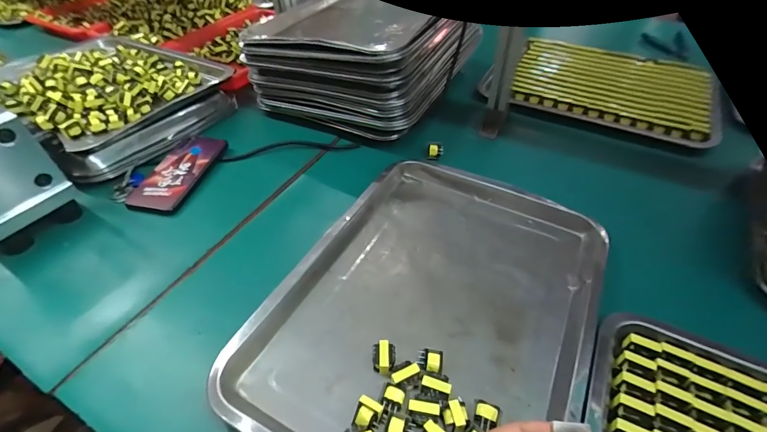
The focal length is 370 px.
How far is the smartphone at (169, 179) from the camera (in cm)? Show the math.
Edges: (216, 138), (146, 210)
Actual size parallel to the image plane ~ 14.3 cm
Size in the image = sqrt((216 - 146)**2 + (210 - 138)**2) = 100 px
Depth = focal length * actual size / size in the image = 370 * 14.3 / 100 = 52.9 cm
